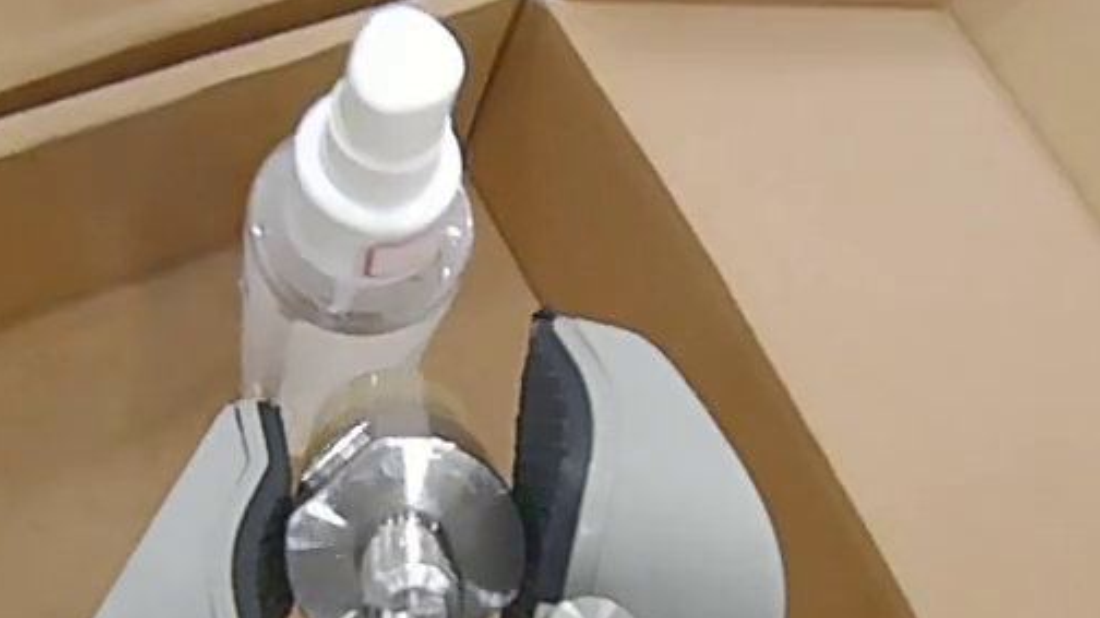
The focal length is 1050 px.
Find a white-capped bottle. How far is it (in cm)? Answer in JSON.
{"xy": [354, 230], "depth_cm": 16.3}
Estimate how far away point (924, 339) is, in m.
0.255
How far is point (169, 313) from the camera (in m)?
0.273
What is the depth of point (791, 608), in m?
0.243
